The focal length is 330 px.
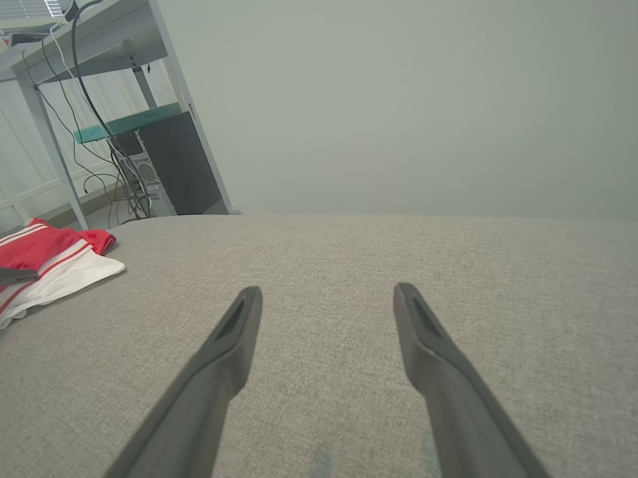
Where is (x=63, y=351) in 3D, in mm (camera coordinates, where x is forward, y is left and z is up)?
(240, 193, -85)

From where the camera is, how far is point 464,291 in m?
0.204

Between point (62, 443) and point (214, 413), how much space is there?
0.568ft

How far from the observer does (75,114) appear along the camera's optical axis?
233.0 cm

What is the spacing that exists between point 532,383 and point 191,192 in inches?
67.92

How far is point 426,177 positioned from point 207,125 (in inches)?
20.64

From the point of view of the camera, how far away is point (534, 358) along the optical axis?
149 mm

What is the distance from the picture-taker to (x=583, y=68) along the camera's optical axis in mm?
435

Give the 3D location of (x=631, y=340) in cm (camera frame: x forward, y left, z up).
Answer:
(14.7, -14.9, -4.8)

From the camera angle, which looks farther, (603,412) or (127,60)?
(127,60)

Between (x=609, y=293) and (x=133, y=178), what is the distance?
5.550 feet

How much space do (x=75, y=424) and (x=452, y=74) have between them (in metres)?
0.595

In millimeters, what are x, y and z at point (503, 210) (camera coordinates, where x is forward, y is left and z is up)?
(566, -318, 49)

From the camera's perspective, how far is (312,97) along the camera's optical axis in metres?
0.641

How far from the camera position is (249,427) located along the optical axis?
15.0 centimetres

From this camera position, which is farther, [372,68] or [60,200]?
[60,200]

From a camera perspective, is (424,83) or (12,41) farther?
(12,41)

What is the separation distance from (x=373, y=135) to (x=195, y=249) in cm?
40.1

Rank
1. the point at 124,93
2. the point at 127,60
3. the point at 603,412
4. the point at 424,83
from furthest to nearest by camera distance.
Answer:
the point at 124,93, the point at 127,60, the point at 424,83, the point at 603,412

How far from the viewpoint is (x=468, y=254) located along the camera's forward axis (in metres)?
0.244

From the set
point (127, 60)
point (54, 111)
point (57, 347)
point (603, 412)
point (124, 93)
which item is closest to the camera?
point (603, 412)

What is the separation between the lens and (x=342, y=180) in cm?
69.4

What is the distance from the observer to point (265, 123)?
72.1 centimetres
